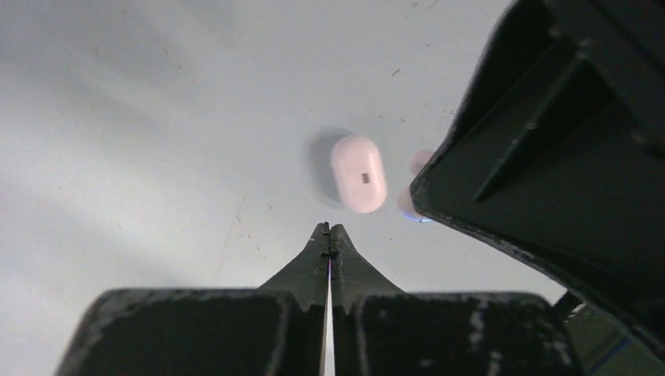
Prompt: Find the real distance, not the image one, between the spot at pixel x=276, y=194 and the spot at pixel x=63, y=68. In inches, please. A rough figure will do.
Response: 8

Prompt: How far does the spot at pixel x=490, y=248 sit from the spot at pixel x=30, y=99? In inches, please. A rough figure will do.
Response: 17

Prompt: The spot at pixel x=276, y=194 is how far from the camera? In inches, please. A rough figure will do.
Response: 12

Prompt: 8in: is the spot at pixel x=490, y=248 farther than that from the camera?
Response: yep

